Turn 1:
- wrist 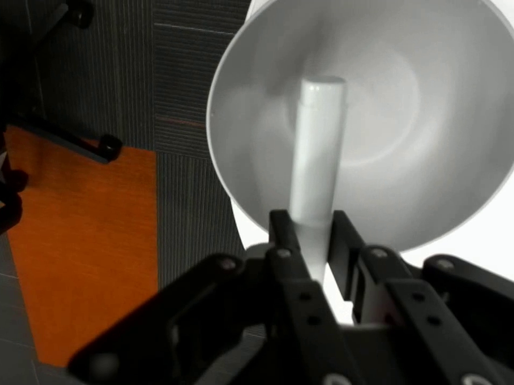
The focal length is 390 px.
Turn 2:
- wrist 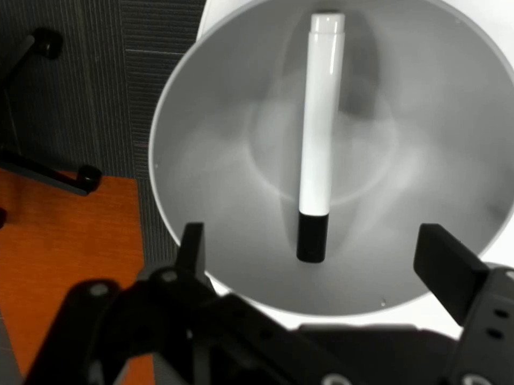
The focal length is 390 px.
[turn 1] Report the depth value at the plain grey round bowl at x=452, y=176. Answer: about 25.2 cm
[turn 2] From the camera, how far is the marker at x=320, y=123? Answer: about 21.0 cm
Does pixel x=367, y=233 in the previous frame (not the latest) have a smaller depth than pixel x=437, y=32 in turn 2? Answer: no
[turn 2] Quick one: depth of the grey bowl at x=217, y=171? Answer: about 22.8 cm
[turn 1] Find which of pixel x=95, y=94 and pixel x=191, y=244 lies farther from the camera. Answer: pixel x=191, y=244
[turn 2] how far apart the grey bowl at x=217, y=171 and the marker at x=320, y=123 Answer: about 6.4 cm
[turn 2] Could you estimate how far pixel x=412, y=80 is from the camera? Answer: about 21.0 cm
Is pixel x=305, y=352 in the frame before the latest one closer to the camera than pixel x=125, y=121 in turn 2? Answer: yes
